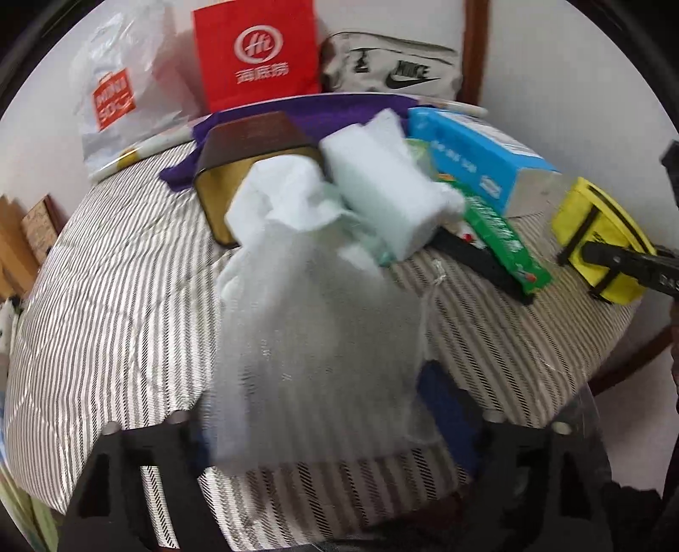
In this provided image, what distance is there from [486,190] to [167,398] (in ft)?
0.913

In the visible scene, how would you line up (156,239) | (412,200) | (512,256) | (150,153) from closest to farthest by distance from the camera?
(412,200) < (512,256) < (156,239) < (150,153)

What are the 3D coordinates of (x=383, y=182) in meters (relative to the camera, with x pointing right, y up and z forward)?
(0.025, 0.058, 0.124)

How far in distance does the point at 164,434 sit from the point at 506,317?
0.179 m

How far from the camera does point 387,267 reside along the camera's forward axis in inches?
6.22

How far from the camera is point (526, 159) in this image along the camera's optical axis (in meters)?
0.156

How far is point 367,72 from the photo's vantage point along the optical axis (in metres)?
0.381

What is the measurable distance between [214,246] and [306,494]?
164mm

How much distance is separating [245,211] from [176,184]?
166 millimetres

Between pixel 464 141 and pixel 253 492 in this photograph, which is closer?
pixel 253 492

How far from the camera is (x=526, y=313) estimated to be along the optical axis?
137mm

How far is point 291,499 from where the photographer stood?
0.274ft

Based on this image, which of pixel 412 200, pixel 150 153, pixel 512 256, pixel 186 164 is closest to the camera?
pixel 412 200

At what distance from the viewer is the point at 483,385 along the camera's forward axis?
0.369ft

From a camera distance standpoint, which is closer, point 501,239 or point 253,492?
point 253,492

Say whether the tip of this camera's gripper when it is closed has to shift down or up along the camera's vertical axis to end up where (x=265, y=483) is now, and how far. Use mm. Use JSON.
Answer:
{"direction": "down", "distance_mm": 46}

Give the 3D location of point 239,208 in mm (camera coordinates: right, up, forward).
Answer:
(-56, 50, 140)

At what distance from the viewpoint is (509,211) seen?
18.3 centimetres

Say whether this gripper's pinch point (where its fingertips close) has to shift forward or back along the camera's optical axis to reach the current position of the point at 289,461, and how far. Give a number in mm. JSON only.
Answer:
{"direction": "back", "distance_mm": 38}

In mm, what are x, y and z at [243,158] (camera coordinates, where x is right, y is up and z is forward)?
(-51, 77, 126)

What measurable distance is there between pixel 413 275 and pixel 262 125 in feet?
0.518

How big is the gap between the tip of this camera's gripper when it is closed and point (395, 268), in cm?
6.9

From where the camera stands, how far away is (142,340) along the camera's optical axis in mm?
127

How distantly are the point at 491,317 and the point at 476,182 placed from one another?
0.136m

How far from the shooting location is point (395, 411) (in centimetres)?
10.1

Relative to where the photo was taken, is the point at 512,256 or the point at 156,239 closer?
the point at 512,256

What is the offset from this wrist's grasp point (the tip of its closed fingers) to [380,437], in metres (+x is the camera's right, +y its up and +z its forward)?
(0.020, -0.025, -0.033)
